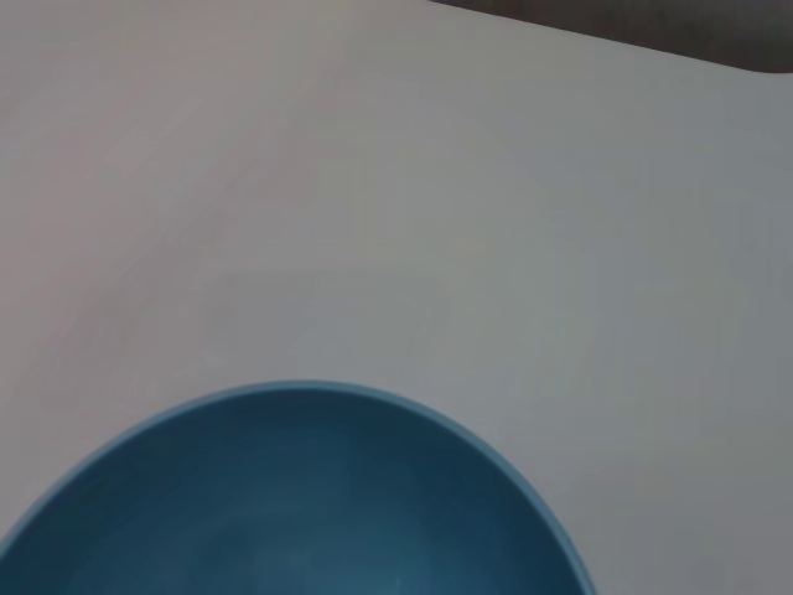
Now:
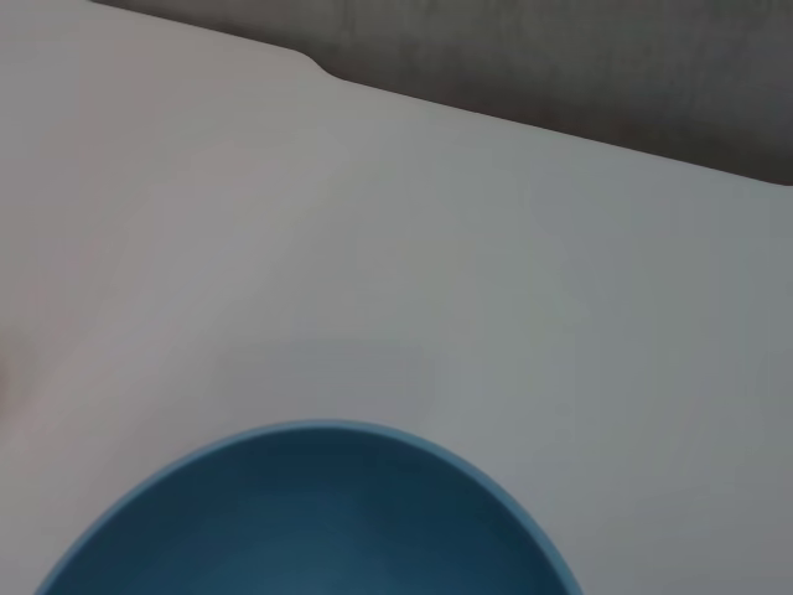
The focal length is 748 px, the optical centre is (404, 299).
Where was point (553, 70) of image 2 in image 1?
out of view
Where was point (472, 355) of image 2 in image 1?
[436, 253]
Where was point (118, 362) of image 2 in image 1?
[67, 268]
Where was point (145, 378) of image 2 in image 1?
[96, 284]
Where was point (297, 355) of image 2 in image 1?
[255, 257]
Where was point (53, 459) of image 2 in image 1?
[3, 365]
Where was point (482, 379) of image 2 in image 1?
[446, 277]
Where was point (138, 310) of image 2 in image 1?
[86, 215]
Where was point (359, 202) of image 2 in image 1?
[318, 101]
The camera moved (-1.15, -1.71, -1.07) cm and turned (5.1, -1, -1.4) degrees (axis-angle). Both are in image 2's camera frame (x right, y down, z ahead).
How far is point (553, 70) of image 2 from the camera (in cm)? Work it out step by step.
In image 1: out of view, so can't triangulate
Depth by eye ≈ 48.5 cm
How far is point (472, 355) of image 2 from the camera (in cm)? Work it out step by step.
In image 1: (436, 253)
Lens distortion: small
Without the rotation = (436, 253) rotated by (-5.1, 1, 1.4) degrees = (449, 321)
Disparity in y = 321 - 355 = -34 px
Pixels from centre = 321 - 299 = 22 px
Depth = (focal length × move down - pixels from centre × move ahead) / disparity = (748 × (-1.71) - 22 × (-1.07)) / (-34) = (-1279.08 - (-23.54)) / (-34) = -1255.54 / (-34) = 36.9 cm
